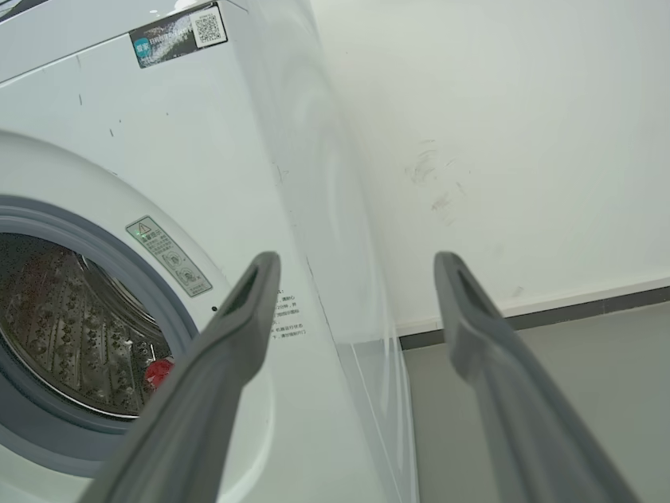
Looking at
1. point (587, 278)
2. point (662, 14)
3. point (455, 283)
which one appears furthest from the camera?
point (587, 278)

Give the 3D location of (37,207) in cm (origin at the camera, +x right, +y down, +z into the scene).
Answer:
(-26.0, -3.9, 34.9)

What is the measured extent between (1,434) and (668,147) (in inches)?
49.61

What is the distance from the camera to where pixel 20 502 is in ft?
1.66

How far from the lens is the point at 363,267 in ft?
2.01

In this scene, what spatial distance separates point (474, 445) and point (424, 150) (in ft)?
2.03

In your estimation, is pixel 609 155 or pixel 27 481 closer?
pixel 27 481

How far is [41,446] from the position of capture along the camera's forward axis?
48.3 centimetres

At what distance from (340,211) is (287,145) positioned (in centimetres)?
19.1

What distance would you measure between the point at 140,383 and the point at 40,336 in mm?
185

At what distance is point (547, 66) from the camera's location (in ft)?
2.57

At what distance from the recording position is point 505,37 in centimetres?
77.6

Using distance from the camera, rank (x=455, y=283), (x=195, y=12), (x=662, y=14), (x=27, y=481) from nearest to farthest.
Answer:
1. (x=455, y=283)
2. (x=195, y=12)
3. (x=27, y=481)
4. (x=662, y=14)

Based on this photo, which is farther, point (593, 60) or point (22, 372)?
point (593, 60)

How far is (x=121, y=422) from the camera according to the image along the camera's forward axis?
54.7cm

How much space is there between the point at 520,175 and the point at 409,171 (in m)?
0.25

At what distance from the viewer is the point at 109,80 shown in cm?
28.3

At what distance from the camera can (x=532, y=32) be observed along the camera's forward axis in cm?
76.6

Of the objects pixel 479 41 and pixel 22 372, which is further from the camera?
pixel 479 41

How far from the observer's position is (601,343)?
2.855ft

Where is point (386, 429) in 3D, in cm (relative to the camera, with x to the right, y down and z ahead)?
(6.7, 22.8, 50.9)

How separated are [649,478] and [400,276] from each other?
608 mm

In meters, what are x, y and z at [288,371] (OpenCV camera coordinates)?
(-0.041, 0.108, 0.358)
